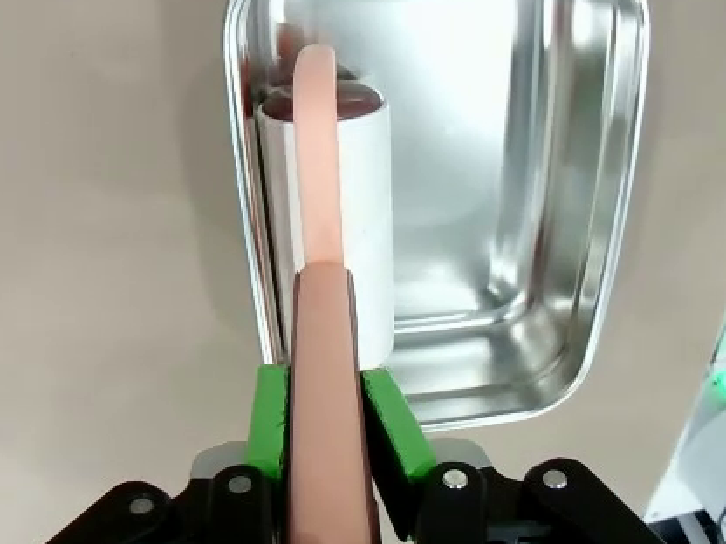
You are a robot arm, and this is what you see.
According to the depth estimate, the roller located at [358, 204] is 19.6cm from the camera.
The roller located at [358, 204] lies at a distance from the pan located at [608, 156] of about 8.9cm.
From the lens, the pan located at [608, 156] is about 20.6cm away.
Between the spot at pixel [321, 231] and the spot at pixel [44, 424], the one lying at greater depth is the spot at pixel [44, 424].
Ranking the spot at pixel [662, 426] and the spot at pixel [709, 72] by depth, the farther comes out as the spot at pixel [662, 426].
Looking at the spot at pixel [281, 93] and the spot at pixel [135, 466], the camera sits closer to the spot at pixel [281, 93].
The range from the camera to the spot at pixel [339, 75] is 22.3cm.
